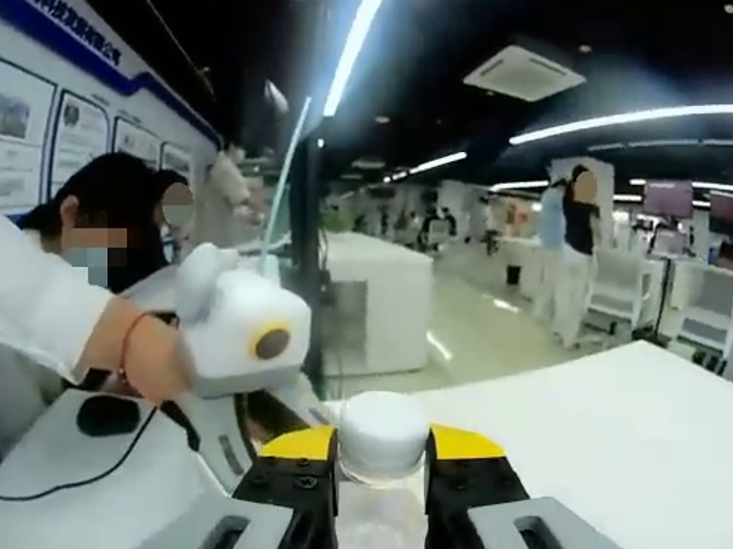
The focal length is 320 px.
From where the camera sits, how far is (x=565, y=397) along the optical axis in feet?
1.26

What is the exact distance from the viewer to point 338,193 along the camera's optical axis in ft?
16.39

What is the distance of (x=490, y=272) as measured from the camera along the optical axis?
4659 mm

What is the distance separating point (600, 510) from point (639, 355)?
0.49 m

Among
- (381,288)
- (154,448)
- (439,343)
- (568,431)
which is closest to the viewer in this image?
(154,448)

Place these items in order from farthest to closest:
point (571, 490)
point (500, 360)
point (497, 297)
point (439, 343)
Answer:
point (497, 297) > point (439, 343) > point (500, 360) > point (571, 490)

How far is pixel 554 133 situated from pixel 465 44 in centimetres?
247.1

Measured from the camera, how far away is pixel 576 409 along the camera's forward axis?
347 millimetres

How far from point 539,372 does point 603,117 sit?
4.33 meters

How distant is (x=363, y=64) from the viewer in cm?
295.7

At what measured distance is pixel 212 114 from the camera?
3847mm

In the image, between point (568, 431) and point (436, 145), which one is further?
point (436, 145)

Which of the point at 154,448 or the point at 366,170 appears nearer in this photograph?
the point at 154,448

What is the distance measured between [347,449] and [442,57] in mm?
3558

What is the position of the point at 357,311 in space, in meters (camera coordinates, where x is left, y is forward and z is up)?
(0.052, 1.828, -0.212)

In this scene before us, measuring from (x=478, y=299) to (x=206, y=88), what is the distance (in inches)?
173.47

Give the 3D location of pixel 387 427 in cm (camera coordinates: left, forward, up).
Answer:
(-0.7, 10.4, -5.5)

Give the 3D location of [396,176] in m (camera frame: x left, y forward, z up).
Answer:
(-0.489, 5.044, 1.623)

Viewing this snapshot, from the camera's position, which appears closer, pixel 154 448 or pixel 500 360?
pixel 154 448

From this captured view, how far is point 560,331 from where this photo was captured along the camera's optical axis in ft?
8.16

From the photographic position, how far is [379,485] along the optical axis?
104mm

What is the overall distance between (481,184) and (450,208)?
720 mm

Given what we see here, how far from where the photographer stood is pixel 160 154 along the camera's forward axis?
8.770 feet
